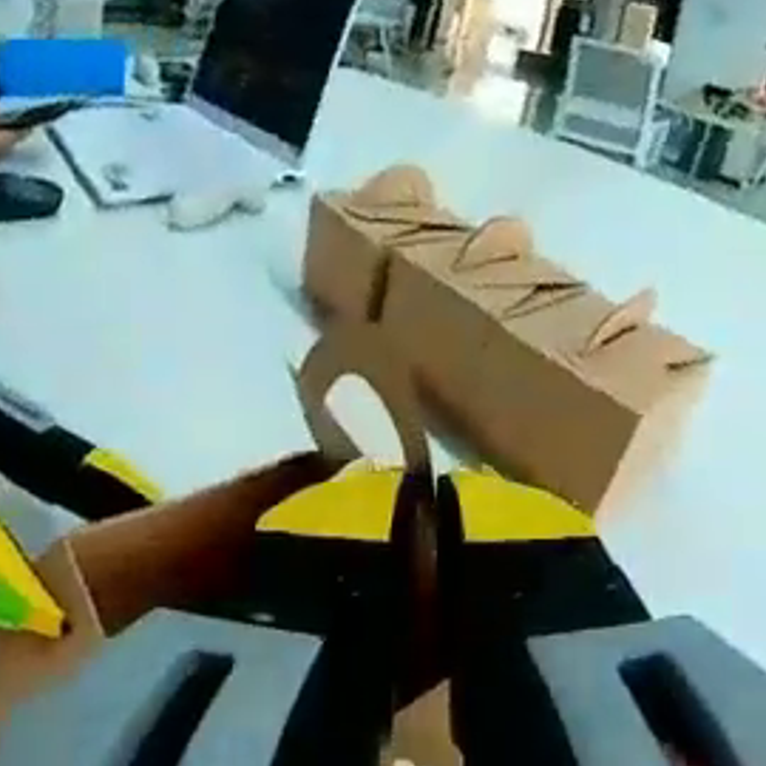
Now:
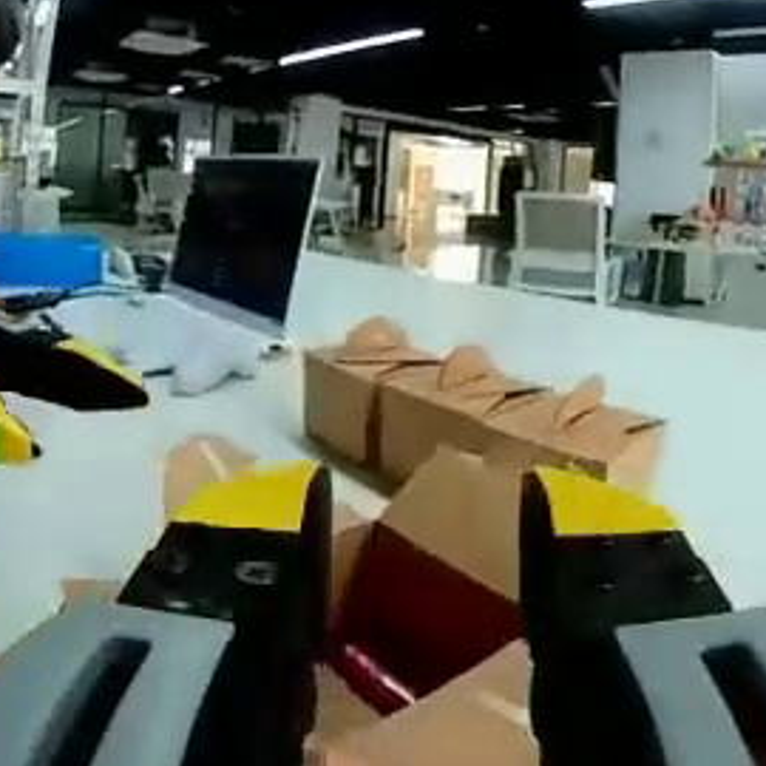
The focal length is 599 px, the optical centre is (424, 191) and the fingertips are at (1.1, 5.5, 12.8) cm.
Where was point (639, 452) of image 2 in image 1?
[679, 395]
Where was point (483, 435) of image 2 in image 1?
[498, 335]
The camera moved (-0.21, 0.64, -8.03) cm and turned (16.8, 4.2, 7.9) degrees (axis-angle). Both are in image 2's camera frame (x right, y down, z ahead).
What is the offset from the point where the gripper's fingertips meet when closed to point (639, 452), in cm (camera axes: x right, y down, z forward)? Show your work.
Same point in image 1: (679, 395)
Lens distortion: too large to triangulate
Depth ~ 33.4 cm
Right of the camera ~ 13.5 cm
Down from the camera ~ 16.4 cm
From the fingertips = (right, down, depth) - fingertips = (13.5, 16.4, 33.4) - (1.1, 5.5, 12.8) = (12.4, 10.9, 20.6) cm
Is that point where the fingertips would close? no
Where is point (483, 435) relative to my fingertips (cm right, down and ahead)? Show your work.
Same point in image 1: (498, 335)
Lens distortion: too large to triangulate
Depth ~ 36.7 cm
Right of the camera ~ 3.8 cm
Down from the camera ~ 16.0 cm
From the fingertips = (right, down, depth) - fingertips = (3.8, 16.0, 36.7) - (1.1, 5.5, 12.8) = (2.7, 10.5, 23.9) cm
Is that point where the fingertips would close? no
